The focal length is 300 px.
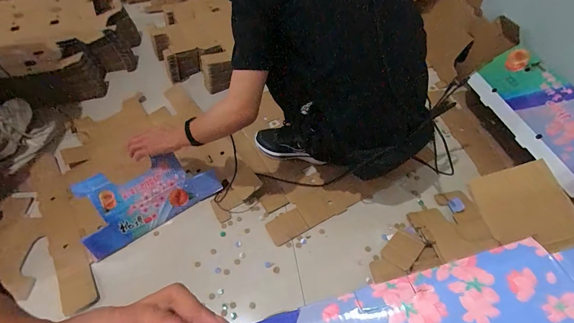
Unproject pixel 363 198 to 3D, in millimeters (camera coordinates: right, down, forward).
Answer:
(235, 113, 922)

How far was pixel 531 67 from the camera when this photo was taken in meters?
0.883

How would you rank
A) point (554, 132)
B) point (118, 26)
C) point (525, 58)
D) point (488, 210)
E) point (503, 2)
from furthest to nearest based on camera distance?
point (118, 26) → point (503, 2) → point (525, 58) → point (554, 132) → point (488, 210)

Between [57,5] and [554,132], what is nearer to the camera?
[554,132]

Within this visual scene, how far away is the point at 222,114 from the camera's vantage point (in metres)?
0.722

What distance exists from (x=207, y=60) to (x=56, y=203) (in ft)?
2.339

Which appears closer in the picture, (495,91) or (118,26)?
(495,91)

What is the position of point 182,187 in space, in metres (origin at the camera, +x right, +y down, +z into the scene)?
(-0.311, 0.076, 0.893)

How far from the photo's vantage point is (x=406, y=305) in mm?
196

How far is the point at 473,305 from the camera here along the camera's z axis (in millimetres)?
185

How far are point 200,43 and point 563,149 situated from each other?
4.828ft

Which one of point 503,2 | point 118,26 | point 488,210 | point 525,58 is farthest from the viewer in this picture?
point 118,26

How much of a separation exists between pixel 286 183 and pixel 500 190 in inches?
27.28

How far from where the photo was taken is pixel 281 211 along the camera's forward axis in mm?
903

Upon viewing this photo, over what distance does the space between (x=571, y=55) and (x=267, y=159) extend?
99.9cm

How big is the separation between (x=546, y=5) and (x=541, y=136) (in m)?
0.471

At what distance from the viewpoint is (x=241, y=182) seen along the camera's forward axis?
0.935 metres

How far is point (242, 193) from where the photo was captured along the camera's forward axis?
0.924 meters

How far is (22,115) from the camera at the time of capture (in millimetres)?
1089

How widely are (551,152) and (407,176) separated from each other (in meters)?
0.362

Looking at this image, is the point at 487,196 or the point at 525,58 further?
the point at 525,58

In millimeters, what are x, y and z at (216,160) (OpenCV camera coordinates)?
(-243, -4, 1029)

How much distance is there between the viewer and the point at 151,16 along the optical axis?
5.355 ft
